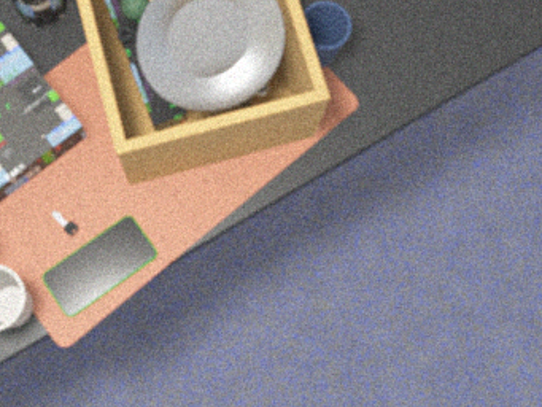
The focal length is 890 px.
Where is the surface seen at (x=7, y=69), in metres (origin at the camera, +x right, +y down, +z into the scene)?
(-0.352, -0.179, 1.158)

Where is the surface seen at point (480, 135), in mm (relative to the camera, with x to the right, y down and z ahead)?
(487, -159, 2127)

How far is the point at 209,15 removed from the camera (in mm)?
1059

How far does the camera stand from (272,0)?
1.06 meters

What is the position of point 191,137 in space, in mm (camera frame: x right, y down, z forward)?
(-94, -78, 1052)

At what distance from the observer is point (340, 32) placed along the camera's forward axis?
1.19m

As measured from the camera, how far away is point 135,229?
117.6 centimetres

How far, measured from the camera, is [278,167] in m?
1.21

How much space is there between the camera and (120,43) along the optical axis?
123.2cm

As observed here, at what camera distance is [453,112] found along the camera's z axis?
213.5 cm

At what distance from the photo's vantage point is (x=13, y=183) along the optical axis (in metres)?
1.15

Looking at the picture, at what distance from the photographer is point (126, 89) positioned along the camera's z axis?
3.999 ft
